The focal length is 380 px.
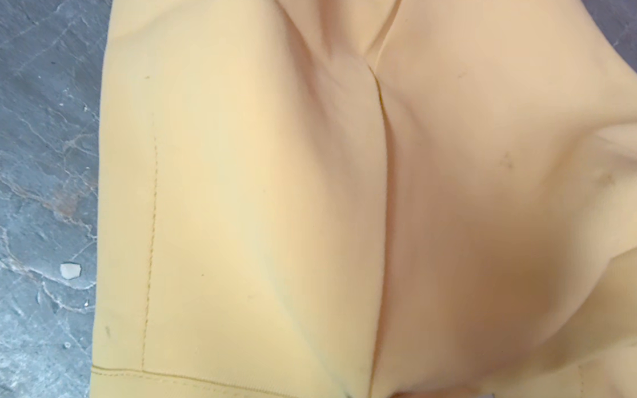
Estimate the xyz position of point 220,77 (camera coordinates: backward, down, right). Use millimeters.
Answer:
(-123, -35, -29)

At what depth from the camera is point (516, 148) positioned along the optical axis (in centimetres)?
17.2

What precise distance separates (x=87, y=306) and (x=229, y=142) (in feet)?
0.33

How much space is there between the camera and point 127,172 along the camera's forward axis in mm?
135

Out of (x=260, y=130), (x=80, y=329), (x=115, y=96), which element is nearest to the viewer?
(x=260, y=130)

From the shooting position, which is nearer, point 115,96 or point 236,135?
point 236,135

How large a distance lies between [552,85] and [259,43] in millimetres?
143

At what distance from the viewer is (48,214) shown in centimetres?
16.9

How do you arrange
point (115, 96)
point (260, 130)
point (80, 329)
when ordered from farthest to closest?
point (80, 329) → point (115, 96) → point (260, 130)

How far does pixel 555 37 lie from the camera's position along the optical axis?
0.18 m

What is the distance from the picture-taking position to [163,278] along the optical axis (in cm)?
12.5

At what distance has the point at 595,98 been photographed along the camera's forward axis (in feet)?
0.56

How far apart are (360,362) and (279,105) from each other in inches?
2.84

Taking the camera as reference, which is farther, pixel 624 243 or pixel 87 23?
pixel 87 23

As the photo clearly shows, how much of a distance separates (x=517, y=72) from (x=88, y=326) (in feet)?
0.72

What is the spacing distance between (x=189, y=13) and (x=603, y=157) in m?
0.18

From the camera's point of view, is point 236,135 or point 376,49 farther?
point 376,49

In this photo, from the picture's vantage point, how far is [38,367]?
161mm

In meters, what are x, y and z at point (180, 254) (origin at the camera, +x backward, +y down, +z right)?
(-0.125, 0.016, -0.042)

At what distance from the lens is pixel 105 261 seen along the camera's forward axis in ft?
0.43

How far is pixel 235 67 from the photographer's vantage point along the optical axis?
0.12 metres

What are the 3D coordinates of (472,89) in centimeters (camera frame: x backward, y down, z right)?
(-18.0, -4.9, 7.5)

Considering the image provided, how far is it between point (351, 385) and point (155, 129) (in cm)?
9.7
